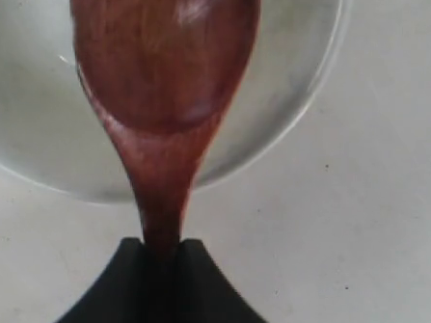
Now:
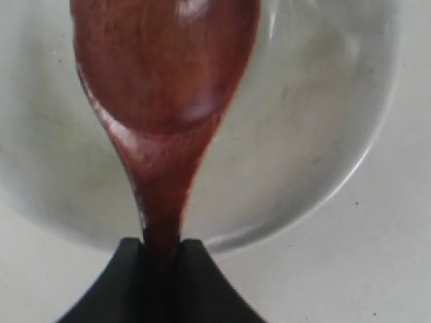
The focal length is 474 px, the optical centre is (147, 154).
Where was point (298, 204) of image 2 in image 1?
[253, 146]
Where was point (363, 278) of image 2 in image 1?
[331, 247]
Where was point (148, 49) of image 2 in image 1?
moved
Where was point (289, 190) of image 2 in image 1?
[245, 132]
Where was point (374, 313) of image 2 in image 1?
[343, 286]
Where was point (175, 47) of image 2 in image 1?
moved
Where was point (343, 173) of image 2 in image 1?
[298, 109]
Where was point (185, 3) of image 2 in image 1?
moved
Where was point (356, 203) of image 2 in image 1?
[323, 167]
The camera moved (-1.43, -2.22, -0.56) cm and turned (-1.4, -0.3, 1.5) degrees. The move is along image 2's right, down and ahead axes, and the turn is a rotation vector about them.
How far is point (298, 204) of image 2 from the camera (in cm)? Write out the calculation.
Same point in image 1: (253, 146)
Lens distortion: small
Without the rotation = (253, 146) rotated by (1.4, 0.3, -1.5) degrees = (255, 132)
Disparity in y = 132 - 204 = -72 px
Pixels from centre = 132 - 154 = -22 px
Depth = (focal length * move down - pixels from centre * move ahead) / disparity = (474 * (-2.22) - (-22) * (-0.56)) / (-72) = (-1052.28 - 12.32) / (-72) = -1064.6 / (-72) = 14.8 cm
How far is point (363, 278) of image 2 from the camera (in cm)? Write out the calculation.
Same point in image 1: (331, 247)
Lens distortion: small
Without the rotation = (331, 247) rotated by (1.4, 0.3, -1.5) degrees = (335, 230)
Disparity in y = 230 - 278 = -48 px
Pixels from centre = 230 - 154 = 76 px
Depth = (focal length * move down - pixels from centre * move ahead) / disparity = (474 * (-2.22) - 76 * (-0.56)) / (-48) = (-1052.28 - (-42.56)) / (-48) = -1009.72 / (-48) = 21.0 cm
